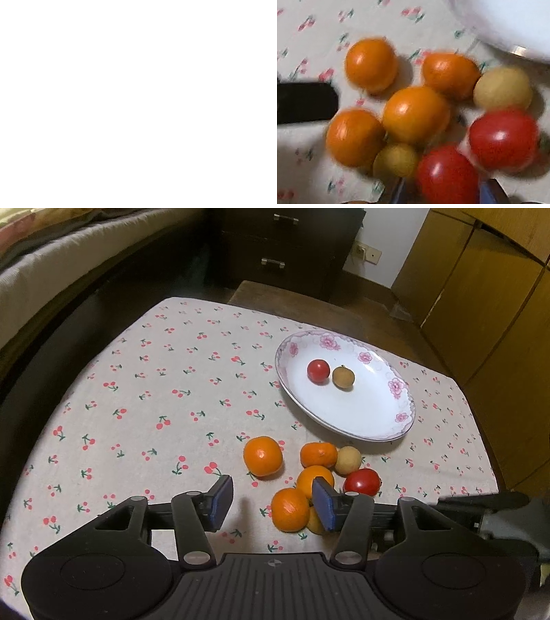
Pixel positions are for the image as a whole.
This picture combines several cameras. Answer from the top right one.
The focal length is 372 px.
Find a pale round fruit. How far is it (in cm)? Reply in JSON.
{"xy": [503, 88], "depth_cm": 19.0}
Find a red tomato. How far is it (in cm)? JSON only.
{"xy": [448, 181], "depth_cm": 14.5}
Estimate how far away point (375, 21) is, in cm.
27.4
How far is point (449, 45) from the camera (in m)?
0.242
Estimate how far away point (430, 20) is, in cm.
26.0
